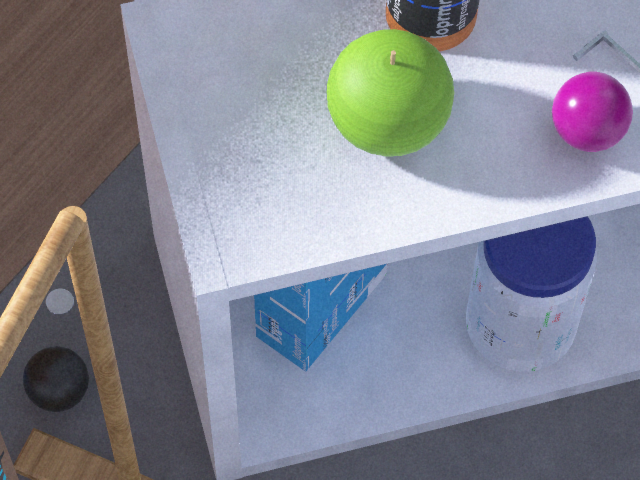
I'd like the distance from the camera to the ball at 55,379. (Unit: m) Answer in JSON.

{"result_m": 1.33}

Please give distance of the jar at 531,293 from the spot at 570,336. (Unit: m) Answer in JSON.

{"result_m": 0.09}

How far is the coin at 59,301 from me, looking through this camera in m? Answer in JSON.

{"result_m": 1.40}

Checking: how far is the jar at 531,293 from my camera right now in m? Answer in JSON.

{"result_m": 1.26}

